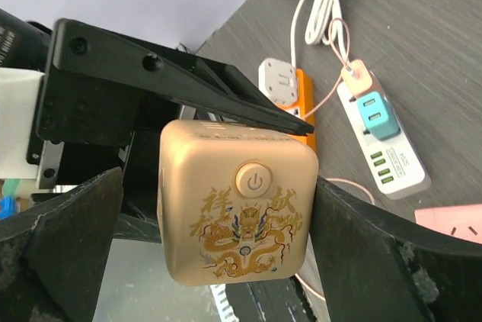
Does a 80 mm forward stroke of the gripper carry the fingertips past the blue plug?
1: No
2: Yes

1

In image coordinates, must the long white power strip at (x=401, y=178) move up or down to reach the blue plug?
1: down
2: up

2

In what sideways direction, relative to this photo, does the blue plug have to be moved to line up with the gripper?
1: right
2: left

2

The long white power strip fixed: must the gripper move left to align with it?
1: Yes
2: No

2

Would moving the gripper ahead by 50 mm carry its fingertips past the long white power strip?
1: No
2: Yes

1

